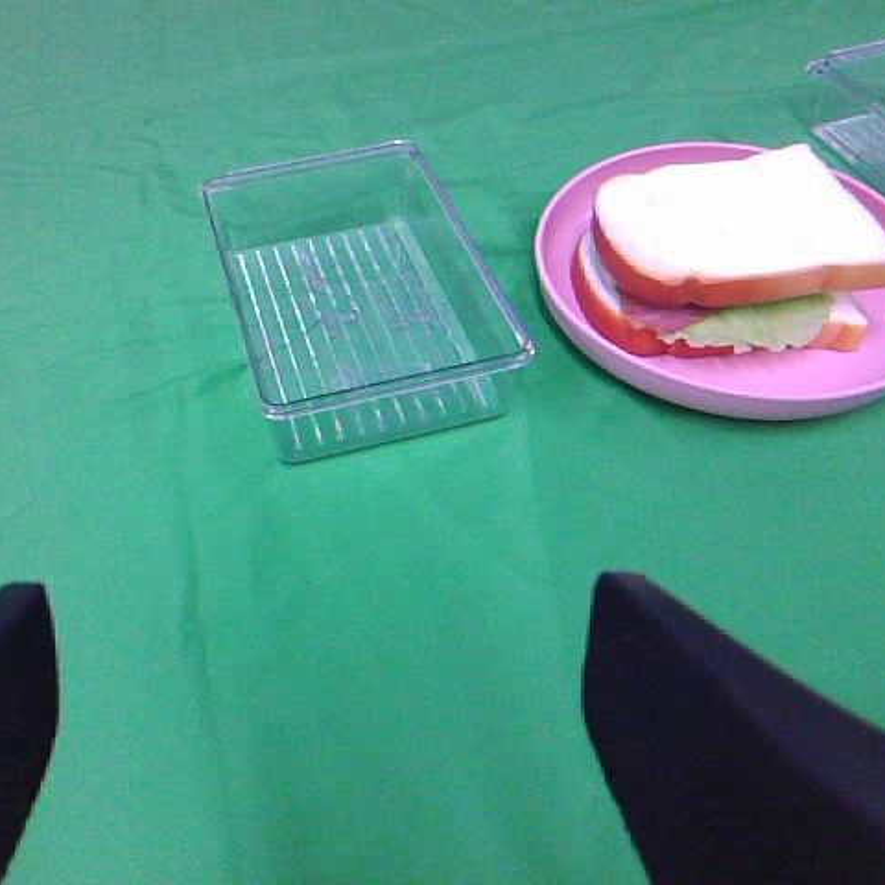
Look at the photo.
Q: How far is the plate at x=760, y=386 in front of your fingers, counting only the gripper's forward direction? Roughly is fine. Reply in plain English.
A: Depth-wise, along the approach, the plate lies in front of the fingers by 33 centimetres.
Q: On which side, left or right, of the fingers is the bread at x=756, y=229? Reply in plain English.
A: In this image, the bread at x=756, y=229 sits on the gripper's right.
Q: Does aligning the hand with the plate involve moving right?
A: Yes
